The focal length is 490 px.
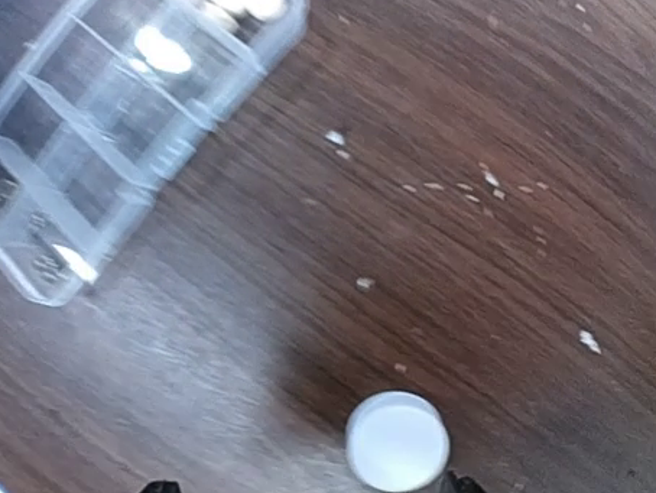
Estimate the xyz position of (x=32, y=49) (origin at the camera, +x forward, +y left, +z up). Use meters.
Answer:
(0.151, 0.110, 0.074)

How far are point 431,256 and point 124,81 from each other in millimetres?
114

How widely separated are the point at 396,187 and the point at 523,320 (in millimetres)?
57

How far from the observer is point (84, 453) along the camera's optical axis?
150 millimetres

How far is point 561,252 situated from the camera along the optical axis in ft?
0.466

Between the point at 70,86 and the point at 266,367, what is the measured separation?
0.117 metres

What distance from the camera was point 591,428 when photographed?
0.463ft

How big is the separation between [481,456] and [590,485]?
45 mm

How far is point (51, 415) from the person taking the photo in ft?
0.494

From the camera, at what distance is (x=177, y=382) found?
5.83 inches

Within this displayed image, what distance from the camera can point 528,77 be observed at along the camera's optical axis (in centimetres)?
14.2

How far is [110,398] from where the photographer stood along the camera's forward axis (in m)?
0.149

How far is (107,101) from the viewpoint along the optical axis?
14.8 cm

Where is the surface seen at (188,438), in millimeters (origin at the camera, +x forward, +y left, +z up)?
(148, 45, -63)

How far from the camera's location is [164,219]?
0.148 metres

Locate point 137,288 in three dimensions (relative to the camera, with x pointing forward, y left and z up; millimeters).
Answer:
(149, 61, -14)

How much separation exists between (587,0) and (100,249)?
186 millimetres

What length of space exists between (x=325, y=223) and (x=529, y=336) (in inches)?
2.85
